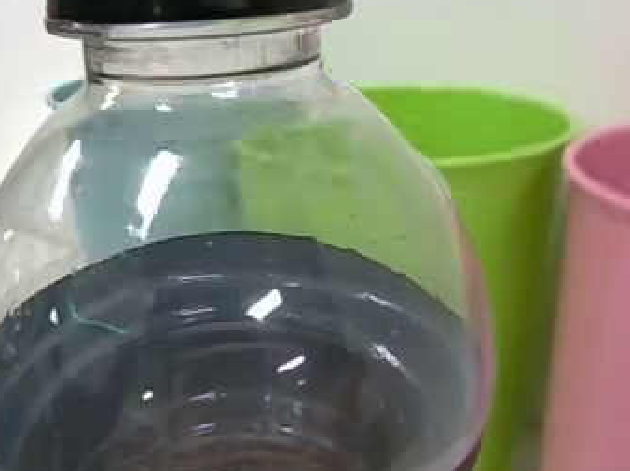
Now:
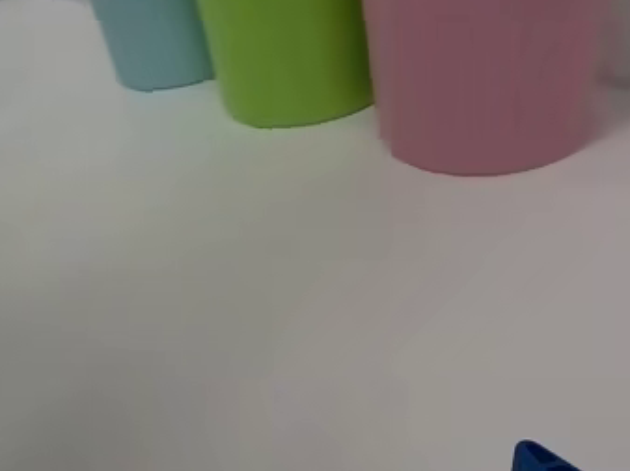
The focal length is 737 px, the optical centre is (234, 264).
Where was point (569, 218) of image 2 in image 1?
out of view
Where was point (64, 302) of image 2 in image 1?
out of view
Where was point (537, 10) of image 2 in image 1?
out of view
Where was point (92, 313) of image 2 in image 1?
out of view
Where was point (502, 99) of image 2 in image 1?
out of view
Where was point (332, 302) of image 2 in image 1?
out of view
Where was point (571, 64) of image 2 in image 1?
out of view
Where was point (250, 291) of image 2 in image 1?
out of view
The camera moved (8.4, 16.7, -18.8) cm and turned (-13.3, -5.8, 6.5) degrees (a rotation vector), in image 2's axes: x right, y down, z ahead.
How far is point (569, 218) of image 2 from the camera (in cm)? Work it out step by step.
Same point in image 1: out of view, so can't triangulate
Depth by eye ≈ 42.2 cm
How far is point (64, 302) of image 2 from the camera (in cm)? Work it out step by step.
Same point in image 1: out of view, so can't triangulate
Depth by eye ≈ 45.7 cm
